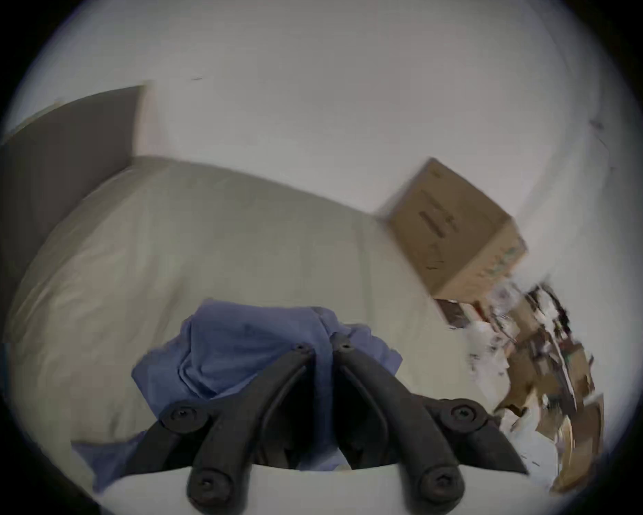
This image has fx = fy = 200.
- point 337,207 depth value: 97 cm
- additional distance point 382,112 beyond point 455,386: 27 cm
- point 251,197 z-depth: 71 cm
